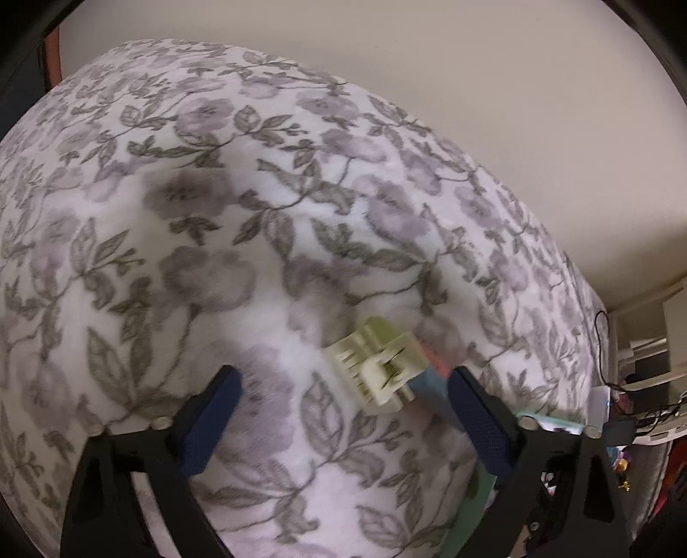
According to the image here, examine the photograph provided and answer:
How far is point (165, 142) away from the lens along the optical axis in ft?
0.558

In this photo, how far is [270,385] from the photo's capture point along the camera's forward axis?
5.72 inches

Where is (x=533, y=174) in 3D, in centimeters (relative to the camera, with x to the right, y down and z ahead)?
(29.3, -18.6, 29.3)

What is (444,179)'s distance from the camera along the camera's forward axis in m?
0.261

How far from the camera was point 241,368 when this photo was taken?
0.143 meters

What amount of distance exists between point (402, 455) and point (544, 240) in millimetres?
368

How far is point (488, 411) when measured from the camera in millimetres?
78

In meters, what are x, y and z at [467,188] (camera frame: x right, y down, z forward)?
(0.149, -0.128, 0.272)

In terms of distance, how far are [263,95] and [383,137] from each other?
5.69 inches

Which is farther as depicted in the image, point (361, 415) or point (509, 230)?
point (509, 230)

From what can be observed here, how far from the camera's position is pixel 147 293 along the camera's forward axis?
0.135m

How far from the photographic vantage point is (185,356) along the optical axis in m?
0.134

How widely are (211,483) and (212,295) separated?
0.118 metres

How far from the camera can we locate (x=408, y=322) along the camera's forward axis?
0.187 meters

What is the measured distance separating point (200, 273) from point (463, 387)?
0.523ft

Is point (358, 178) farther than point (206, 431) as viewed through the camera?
Yes

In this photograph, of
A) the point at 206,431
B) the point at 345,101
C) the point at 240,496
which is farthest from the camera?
the point at 345,101
